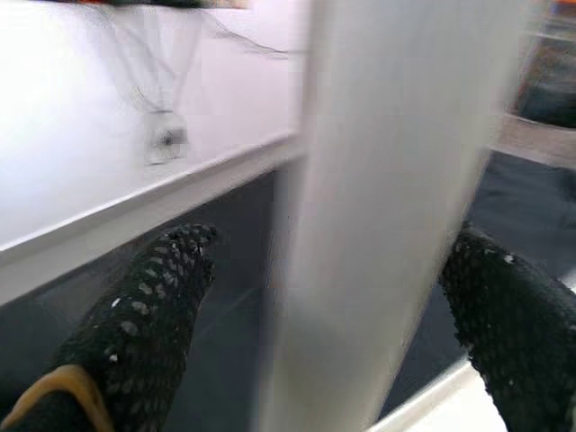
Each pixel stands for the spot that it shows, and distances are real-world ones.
Can you measure pixel (390, 286) to pixel (179, 241)? 4.9 cm.
What's the camera depth reading for pixel (154, 318)? 6.4 cm.
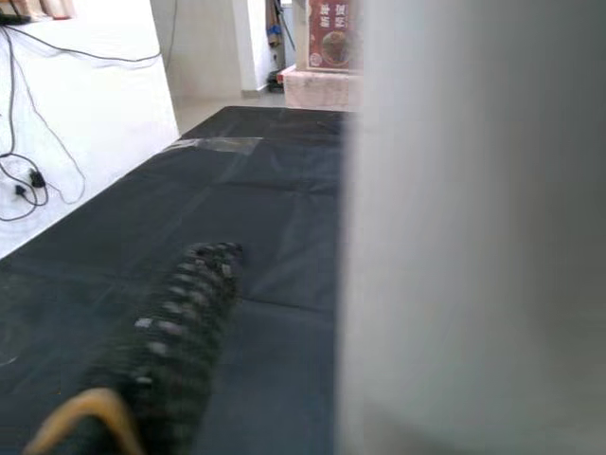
Can you measure pixel (168, 403) to pixel (489, 374)? 5.3 cm.
What's the camera depth reading for pixel (85, 285)? 28.0 cm.
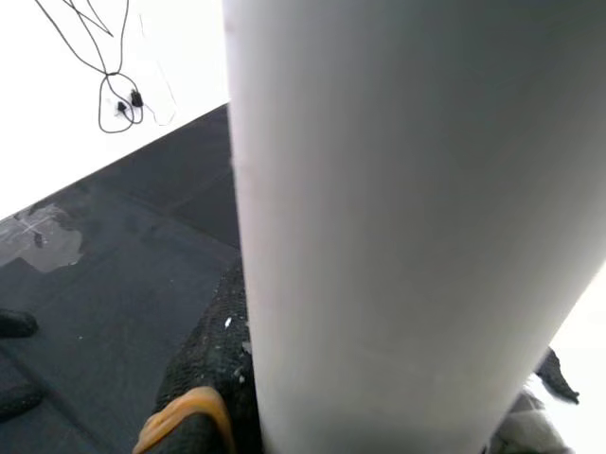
Can you measure pixel (264, 248) to pixel (222, 328)? 1.8 cm.
What's the camera depth reading for pixel (222, 328)? 6.6 cm.
